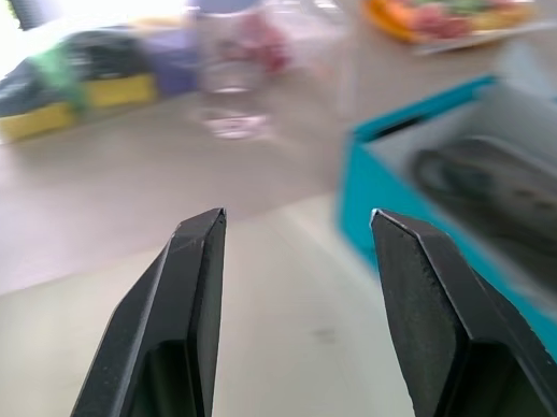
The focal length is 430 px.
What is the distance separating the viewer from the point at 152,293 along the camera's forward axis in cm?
6.7

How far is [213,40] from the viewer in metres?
0.33

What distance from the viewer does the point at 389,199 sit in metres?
0.24

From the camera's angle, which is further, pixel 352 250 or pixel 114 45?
pixel 114 45

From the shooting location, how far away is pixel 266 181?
35.2 centimetres

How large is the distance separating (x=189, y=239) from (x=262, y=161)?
0.30m

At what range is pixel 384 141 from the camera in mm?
263

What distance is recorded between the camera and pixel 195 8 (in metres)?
0.31

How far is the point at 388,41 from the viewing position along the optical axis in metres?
0.50

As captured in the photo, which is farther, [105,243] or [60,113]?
[60,113]

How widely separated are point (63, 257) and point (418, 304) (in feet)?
0.96

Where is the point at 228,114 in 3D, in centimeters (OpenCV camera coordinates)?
(-4.6, -8.6, 38.3)

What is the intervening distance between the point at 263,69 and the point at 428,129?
158 mm

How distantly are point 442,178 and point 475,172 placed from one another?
0.02m

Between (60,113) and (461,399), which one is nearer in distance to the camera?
(461,399)

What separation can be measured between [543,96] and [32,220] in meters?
0.37

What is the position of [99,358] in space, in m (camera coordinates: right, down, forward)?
(-0.026, 0.022, 0.060)

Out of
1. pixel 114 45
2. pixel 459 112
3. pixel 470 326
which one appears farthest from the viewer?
pixel 114 45

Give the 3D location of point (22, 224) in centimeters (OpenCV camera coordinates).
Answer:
(-20.2, 1.2, 32.4)

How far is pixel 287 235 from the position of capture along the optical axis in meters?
0.31

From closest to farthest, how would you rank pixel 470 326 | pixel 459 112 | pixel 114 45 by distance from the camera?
pixel 470 326, pixel 459 112, pixel 114 45

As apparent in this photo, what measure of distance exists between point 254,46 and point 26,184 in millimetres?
227

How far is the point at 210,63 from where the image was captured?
0.35 meters
